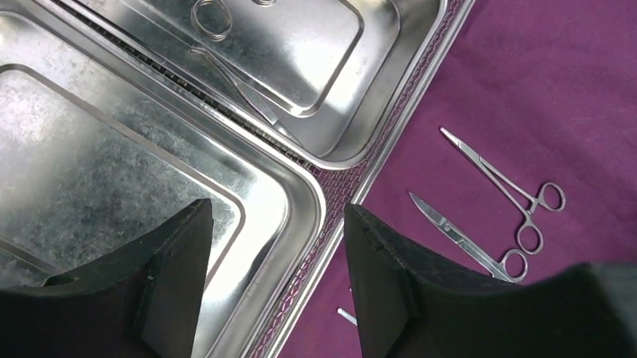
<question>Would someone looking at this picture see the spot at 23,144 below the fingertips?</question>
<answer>no</answer>
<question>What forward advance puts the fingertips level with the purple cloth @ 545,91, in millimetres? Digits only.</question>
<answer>185</answer>
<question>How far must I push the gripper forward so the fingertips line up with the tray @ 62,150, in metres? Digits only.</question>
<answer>0.072</answer>
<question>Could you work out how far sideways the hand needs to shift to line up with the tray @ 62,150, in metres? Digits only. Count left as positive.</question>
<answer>0.129</answer>
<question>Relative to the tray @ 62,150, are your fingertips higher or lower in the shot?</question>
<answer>lower</answer>
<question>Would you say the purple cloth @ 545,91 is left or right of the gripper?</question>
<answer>right</answer>
